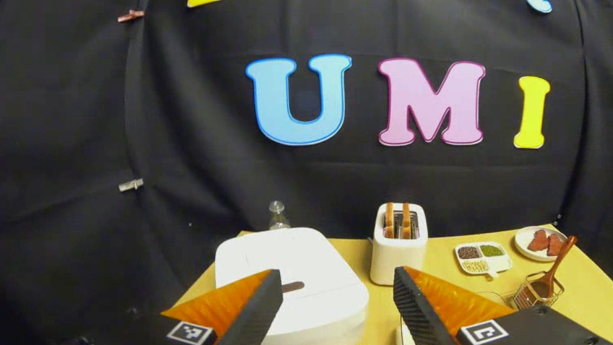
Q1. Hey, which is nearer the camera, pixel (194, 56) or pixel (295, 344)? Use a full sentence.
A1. Between pixel (194, 56) and pixel (295, 344), the one that comes first in depth is pixel (295, 344).

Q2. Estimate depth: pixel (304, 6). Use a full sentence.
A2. From the viewpoint of this photo, pixel (304, 6) is 65.9 cm away.

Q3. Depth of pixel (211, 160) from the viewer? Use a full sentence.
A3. Pixel (211, 160) is at a depth of 82.2 cm.

